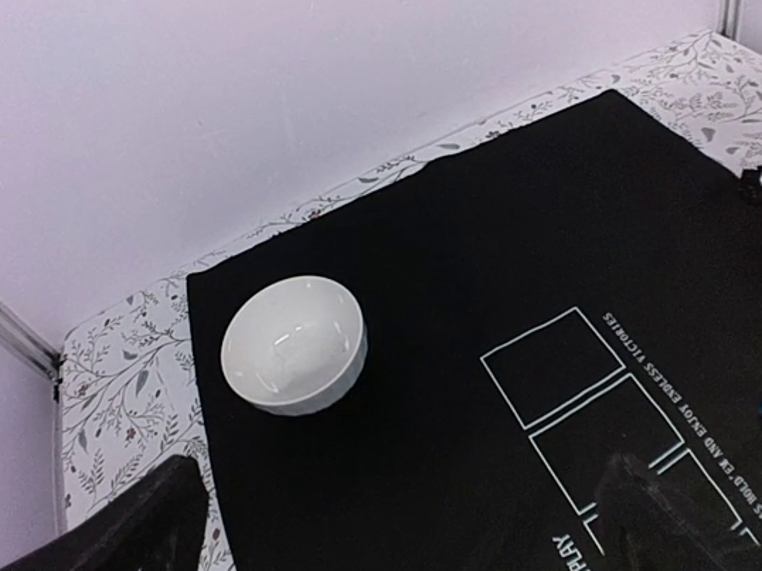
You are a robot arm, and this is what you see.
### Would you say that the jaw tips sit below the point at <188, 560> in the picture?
No.

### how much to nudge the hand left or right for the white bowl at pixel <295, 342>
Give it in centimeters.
Left: 8.9 cm.

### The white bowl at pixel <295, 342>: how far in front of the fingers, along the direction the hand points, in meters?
Around 0.262 m.

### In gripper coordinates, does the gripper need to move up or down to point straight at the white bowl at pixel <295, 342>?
Down.

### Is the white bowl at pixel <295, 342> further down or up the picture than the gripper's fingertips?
Up.

